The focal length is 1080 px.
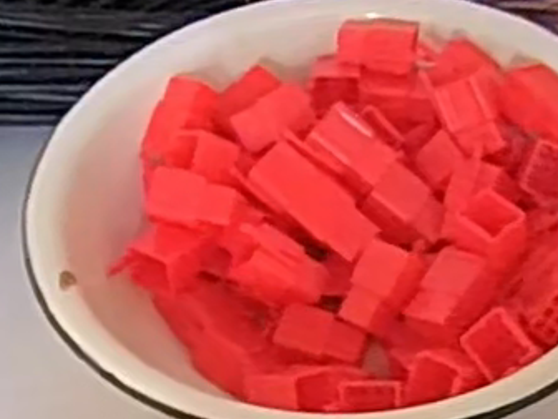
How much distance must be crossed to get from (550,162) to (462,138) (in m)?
0.034

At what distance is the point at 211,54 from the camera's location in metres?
0.439

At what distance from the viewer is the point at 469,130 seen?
0.397m

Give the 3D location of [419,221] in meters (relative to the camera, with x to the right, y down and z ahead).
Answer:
(0.051, 0.005, 0.388)

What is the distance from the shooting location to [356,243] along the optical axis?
38.1cm

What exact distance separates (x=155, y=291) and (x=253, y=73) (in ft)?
0.330

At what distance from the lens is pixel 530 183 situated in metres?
0.384

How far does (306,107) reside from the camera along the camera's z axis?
0.417m

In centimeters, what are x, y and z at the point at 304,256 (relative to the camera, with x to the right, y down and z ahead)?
(0.9, 1.7, 37.6)

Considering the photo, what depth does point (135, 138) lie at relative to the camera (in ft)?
1.374

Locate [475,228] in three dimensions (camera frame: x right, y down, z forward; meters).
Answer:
(0.067, 0.007, 0.365)

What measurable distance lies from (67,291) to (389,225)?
11.7 cm

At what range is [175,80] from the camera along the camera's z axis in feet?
1.413

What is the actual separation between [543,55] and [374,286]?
0.119m

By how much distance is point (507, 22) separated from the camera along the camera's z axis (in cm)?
42.4

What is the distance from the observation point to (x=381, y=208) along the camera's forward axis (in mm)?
388

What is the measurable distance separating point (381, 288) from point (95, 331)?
0.325ft
